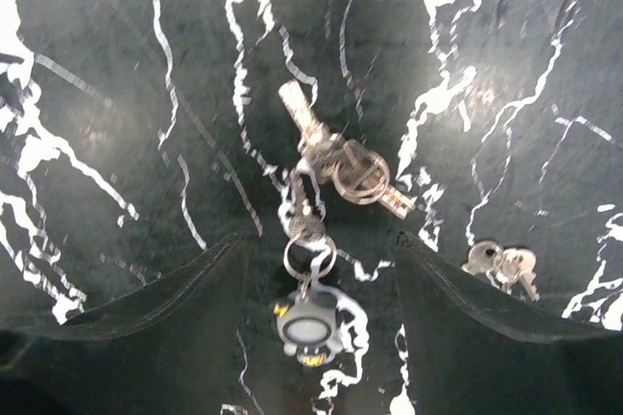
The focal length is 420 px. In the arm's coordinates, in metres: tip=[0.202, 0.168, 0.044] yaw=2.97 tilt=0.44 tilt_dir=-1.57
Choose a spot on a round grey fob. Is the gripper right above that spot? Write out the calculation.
Round grey fob: at (309, 326)
Going straight down, the gripper lands at: (325, 203)
Error right in the picture ≈ -0.005 m
Error up in the picture ≈ -0.052 m
Picture right, in the arm's axes = (cos(yaw), sin(yaw)) = (cos(2.97), sin(2.97)) = (-0.985, 0.171)
Picture up, in the arm's axes = (-sin(yaw), cos(yaw)) = (-0.171, -0.985)
Move = error right × picture right + error up × picture up = -0.005 × (-0.985, 0.171) + (-0.052) × (-0.171, -0.985) = (0.014, 0.050) m
New position = tip + move = (0.202, 0.168) + (0.014, 0.050) = (0.216, 0.218) m
Length of the move = √(0.014² + 0.050²) = 0.052 m
Lined up (within 0.02 m)? 0.052 ≥ 0.02, so no
